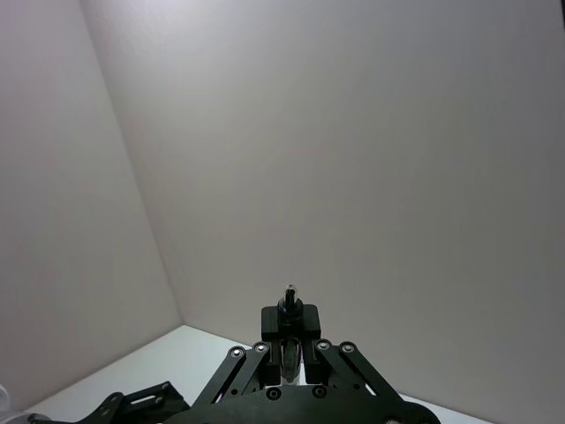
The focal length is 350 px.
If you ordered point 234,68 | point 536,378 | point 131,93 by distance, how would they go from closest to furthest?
point 536,378 < point 234,68 < point 131,93

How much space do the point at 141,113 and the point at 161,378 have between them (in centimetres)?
53.2

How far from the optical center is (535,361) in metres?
0.38

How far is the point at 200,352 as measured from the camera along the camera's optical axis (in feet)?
2.39

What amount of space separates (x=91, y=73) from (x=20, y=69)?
0.13m

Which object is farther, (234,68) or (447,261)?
(234,68)

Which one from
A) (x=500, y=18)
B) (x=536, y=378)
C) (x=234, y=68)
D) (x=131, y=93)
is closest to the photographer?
(x=500, y=18)

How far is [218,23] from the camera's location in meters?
0.50

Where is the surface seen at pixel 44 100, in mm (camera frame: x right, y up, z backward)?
(-464, 217, -666)

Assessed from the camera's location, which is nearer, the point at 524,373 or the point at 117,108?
the point at 524,373

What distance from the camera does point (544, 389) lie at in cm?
37.9

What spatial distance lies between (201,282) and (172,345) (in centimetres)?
16.4

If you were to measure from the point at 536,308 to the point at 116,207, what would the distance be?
782 millimetres

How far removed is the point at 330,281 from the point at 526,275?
0.819ft

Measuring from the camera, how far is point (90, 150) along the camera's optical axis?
73.8cm

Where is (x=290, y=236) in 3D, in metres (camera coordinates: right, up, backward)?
(0.011, -0.038, -0.551)

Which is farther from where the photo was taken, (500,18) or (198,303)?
(198,303)

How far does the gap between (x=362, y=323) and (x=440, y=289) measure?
0.14 m

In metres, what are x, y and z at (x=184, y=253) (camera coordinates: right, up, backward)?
(-0.225, -0.092, -0.781)

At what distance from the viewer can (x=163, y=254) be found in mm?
852

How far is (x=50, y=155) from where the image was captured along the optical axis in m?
0.68

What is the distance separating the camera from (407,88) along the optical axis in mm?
376

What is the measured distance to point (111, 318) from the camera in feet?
2.56
